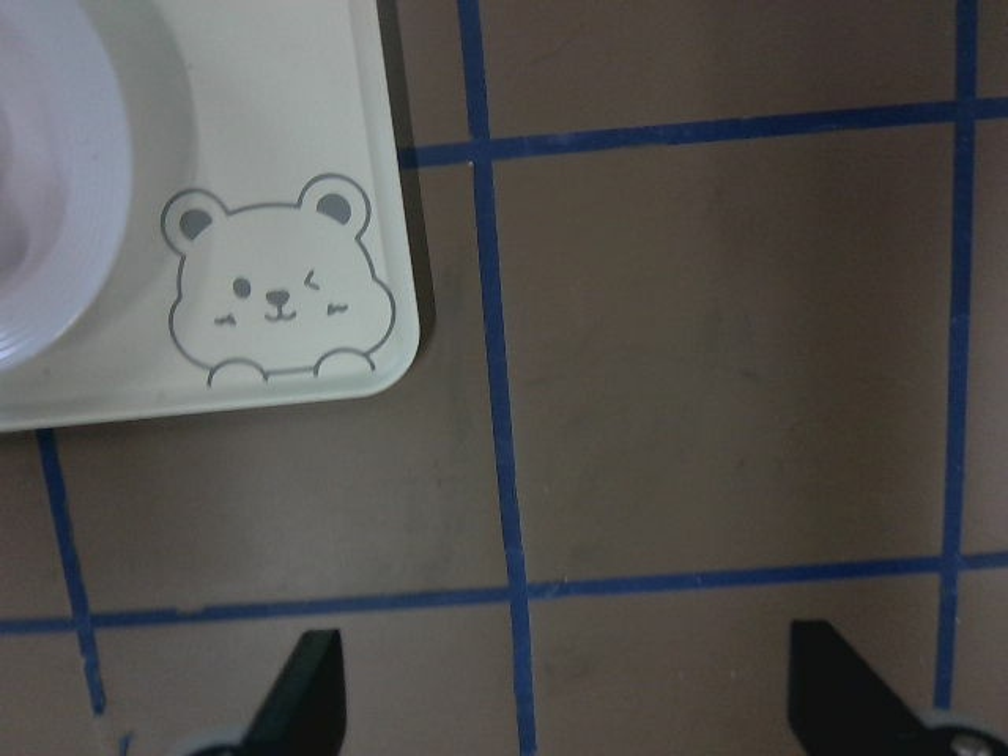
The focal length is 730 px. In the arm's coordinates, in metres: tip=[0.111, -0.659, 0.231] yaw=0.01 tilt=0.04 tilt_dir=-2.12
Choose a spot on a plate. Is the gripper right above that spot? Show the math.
Plate: at (55, 203)
Where the gripper would land: (540, 434)
Offset right in the picture ≈ -0.239 m
Offset up in the picture ≈ 0.122 m
Picture right, in the arm's axes = (cos(yaw), sin(yaw)) = (cos(0.01), sin(0.01)) = (1.000, 0.010)
Picture up, in the arm's axes = (-sin(yaw), cos(yaw)) = (-0.010, 1.000)
Move = offset right × picture right + offset up × picture up = -0.239 × (1.000, 0.010) + 0.122 × (-0.010, 1.000) = (-0.240, 0.120) m
Target = tip + move = (0.111, -0.659) + (-0.240, 0.120) = (-0.129, -0.539) m
Distance to move = √((-0.240)² + 0.120²) = 0.268 m
Lined up (within 0.02 m)? 0.268 ≥ 0.02, so no
